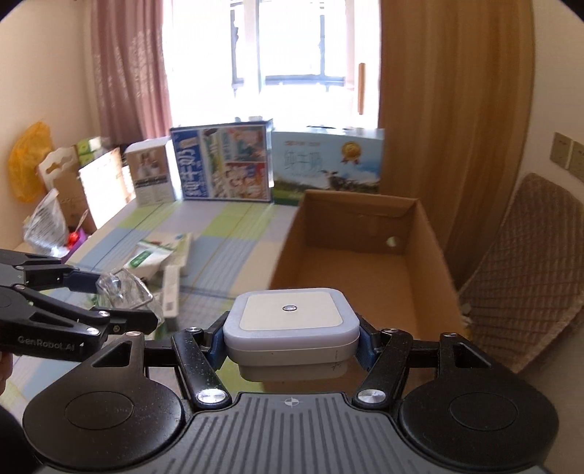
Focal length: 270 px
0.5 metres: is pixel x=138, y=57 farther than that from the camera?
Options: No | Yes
Yes
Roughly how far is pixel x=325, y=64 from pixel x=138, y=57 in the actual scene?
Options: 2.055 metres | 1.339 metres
2.055 metres
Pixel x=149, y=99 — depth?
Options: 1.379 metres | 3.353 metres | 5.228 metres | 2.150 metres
1.379 metres
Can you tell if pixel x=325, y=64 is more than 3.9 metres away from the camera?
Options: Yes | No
No
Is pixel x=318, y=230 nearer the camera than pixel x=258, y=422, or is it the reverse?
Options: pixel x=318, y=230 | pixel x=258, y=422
pixel x=258, y=422
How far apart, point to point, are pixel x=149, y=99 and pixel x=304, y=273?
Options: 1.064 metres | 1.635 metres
1.635 metres
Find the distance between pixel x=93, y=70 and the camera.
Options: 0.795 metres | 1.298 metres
1.298 metres
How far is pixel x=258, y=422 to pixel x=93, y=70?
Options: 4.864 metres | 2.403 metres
2.403 metres
